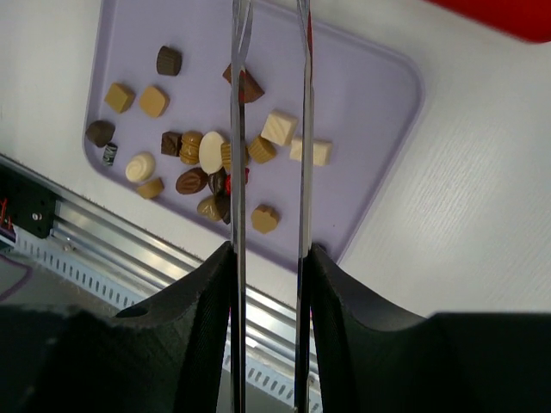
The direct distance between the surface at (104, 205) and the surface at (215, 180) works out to 16.3 cm.
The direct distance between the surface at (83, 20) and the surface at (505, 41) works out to 38.5 cm.
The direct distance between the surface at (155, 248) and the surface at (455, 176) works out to 32.9 cm.
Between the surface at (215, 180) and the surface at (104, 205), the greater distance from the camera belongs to the surface at (104, 205).
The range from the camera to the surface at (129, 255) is 41.7 cm.
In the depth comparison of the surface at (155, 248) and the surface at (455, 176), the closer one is the surface at (455, 176).
